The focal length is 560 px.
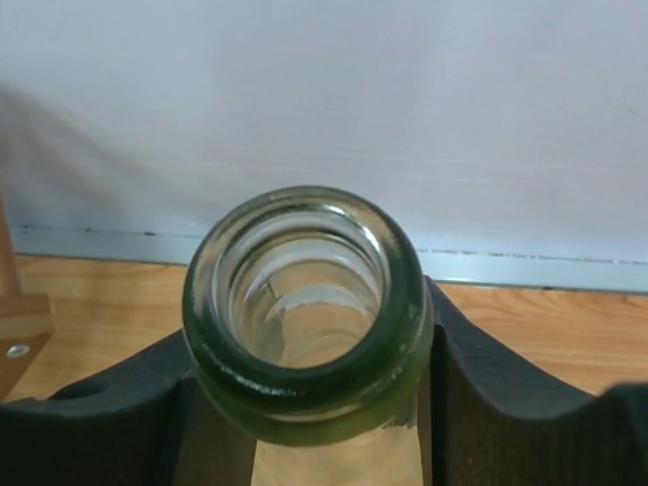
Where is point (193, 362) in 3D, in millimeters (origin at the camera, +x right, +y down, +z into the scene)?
(-20, 19, 91)

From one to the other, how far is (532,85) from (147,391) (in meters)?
0.210

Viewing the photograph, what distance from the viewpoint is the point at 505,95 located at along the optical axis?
9.41 inches

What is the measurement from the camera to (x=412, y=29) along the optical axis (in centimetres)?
21.0

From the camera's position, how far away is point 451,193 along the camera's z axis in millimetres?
323

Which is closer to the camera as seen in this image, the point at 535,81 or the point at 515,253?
the point at 535,81

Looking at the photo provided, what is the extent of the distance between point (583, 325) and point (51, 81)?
13.26 inches

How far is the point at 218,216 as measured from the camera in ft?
1.254

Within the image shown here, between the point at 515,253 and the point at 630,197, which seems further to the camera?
the point at 515,253

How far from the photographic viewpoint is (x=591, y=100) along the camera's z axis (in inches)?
9.25

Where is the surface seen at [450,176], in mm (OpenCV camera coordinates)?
(70, -37, 305)

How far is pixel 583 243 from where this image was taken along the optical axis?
363mm

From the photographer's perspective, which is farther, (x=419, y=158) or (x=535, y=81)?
(x=419, y=158)

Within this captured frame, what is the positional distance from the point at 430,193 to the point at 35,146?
225 millimetres

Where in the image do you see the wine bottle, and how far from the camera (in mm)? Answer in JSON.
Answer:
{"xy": [307, 401], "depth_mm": 90}

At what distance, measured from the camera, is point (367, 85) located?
0.797 ft

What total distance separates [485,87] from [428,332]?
16.6 centimetres

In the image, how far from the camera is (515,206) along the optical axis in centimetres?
32.8
